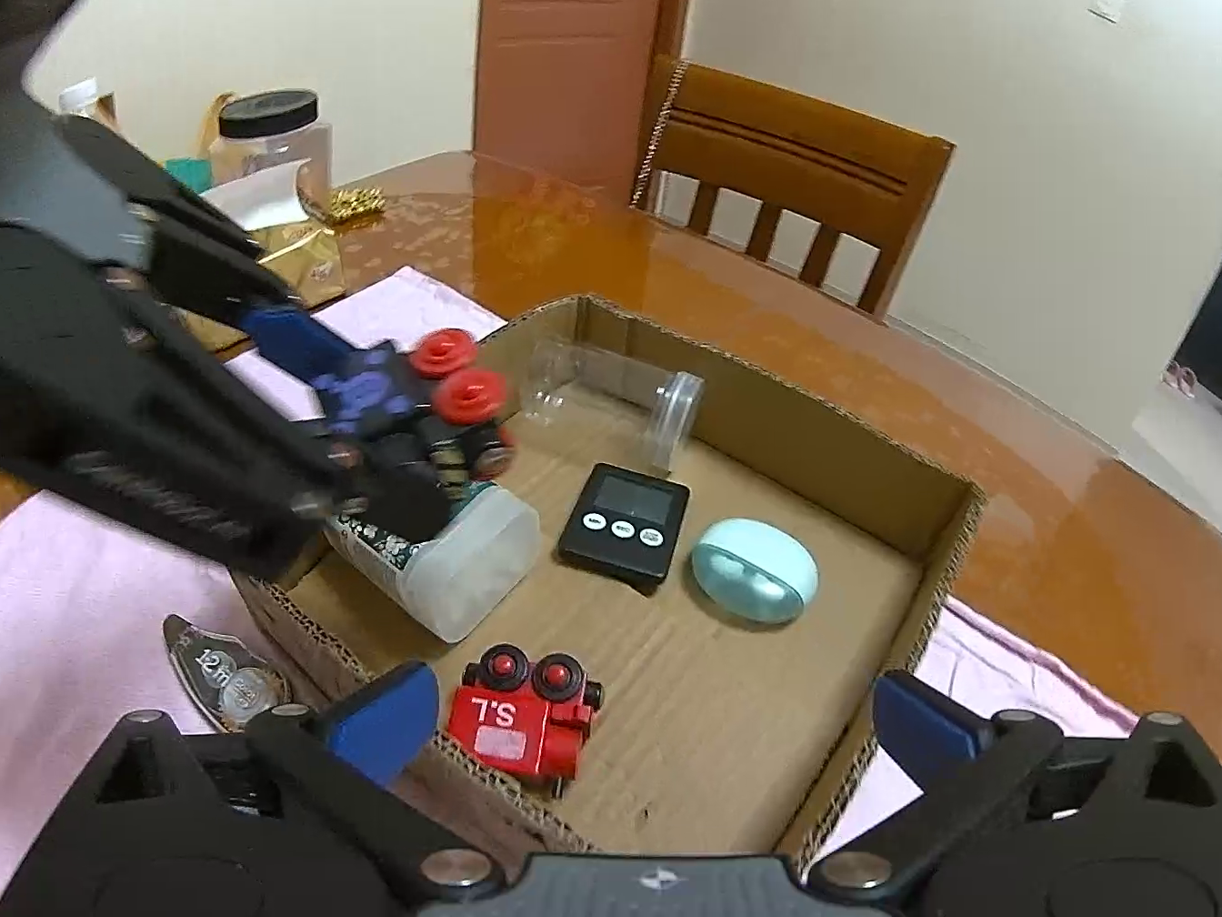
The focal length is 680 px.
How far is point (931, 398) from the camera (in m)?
0.493
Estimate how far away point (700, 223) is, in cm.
84.1
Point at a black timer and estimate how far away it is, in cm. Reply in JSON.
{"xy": [623, 529], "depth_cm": 32.2}
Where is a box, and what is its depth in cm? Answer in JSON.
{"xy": [734, 734], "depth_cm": 26.8}
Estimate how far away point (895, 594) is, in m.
0.335
